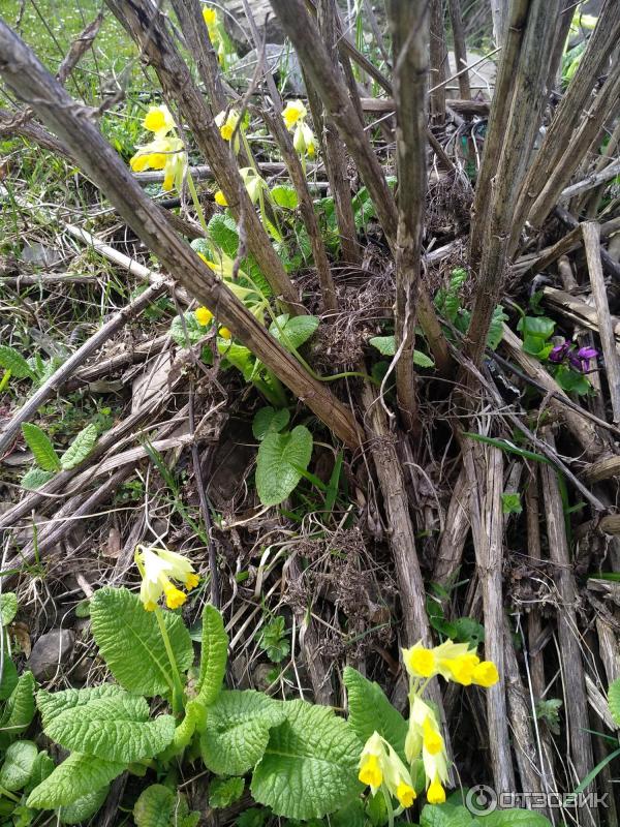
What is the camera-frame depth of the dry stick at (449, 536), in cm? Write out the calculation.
Edges: (464, 469), (437, 585)
Physical size across the line of sight ≈ 8.3 cm
Size in the image = √((464 - 437)² + (585 - 469)²) = 119 px
Focal length ≈ 560 px
Depth = focal length × physical size / size in the image = 560 × 8.3 / 119 = 39.1 cm
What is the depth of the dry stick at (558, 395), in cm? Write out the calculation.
Edges: (504, 325), (601, 454)
Physical size across the line of sight ≈ 11.9 cm
Size in the image = √((601 - 504)² + (454 - 325)²) = 161 px
Depth = focal length × physical size / size in the image = 560 × 11.9 / 161 = 41.4 cm
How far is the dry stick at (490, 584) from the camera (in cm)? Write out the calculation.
Edges: (481, 446), (512, 792)
Physical size across the line of sight ≈ 22.6 cm
Size in the image = √((512 - 481)² + (792 - 446)²) = 347 px
Depth = focal length × physical size / size in the image = 560 × 22.6 / 347 = 36.5 cm
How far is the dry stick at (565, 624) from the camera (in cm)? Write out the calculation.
Edges: (550, 465), (588, 826)
Physical size across the line of sight ≈ 23.6 cm
Size in the image = √((588 - 550)² + (826 - 465)²) = 363 px
Depth = focal length × physical size / size in the image = 560 × 23.6 / 363 = 36.4 cm
